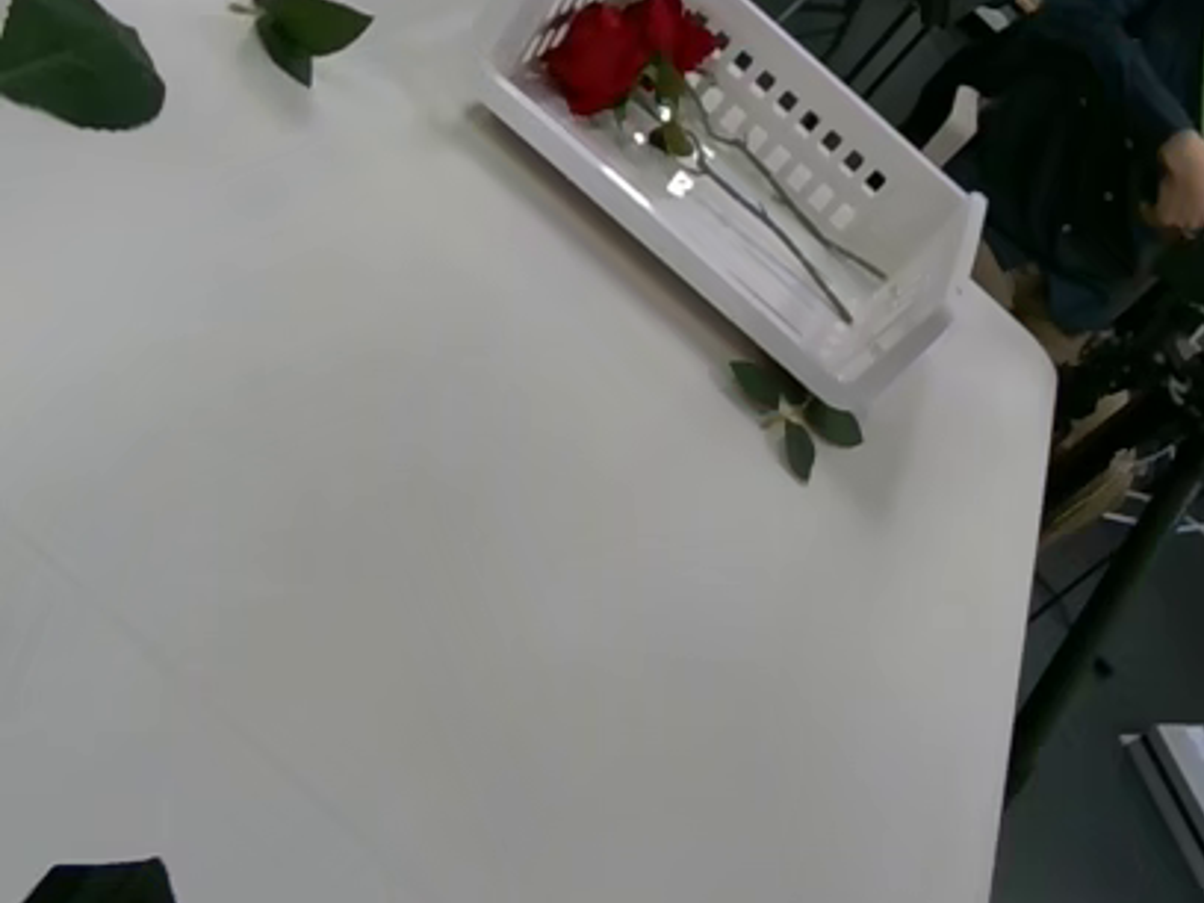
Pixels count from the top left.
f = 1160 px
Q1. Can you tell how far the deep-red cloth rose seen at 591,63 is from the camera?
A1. It's 837 mm away.

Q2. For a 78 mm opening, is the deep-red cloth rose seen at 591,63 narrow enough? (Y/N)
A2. Y

